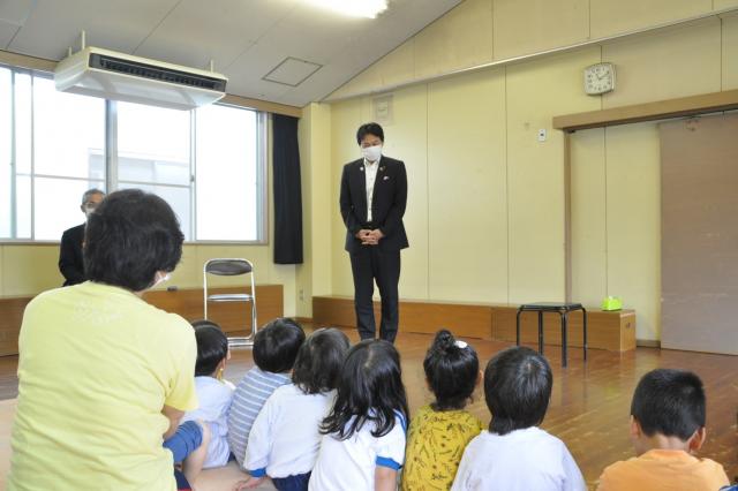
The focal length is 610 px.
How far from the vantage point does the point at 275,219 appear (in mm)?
6543

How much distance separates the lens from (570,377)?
133 inches

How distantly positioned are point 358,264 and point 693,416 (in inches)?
91.0

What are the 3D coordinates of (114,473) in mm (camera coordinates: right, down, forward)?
(-402, 360, 958)

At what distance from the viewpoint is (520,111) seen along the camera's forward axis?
523cm

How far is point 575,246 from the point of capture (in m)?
5.01

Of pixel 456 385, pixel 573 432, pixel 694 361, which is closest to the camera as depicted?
pixel 456 385

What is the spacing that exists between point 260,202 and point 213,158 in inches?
27.5

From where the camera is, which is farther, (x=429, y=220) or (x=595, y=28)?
(x=429, y=220)

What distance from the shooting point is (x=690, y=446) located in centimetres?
124

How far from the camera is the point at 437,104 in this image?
19.2ft

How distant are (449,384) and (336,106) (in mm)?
5501

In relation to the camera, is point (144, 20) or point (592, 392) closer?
point (592, 392)

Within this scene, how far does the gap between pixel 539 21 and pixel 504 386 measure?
4332 millimetres

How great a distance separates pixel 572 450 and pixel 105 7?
4.29 metres

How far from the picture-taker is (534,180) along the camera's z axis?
5.14 metres

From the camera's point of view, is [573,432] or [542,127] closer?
[573,432]

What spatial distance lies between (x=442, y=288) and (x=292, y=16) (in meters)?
2.79

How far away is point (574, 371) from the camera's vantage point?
355 cm

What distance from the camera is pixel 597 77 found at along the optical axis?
4.71 m

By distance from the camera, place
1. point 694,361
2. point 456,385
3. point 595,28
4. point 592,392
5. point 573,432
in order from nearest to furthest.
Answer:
point 456,385
point 573,432
point 592,392
point 694,361
point 595,28

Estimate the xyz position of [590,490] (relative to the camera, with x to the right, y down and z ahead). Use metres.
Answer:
(0.64, 0.70, 1.73)

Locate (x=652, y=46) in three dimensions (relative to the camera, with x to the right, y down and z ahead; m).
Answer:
(2.11, -1.49, 4.52)
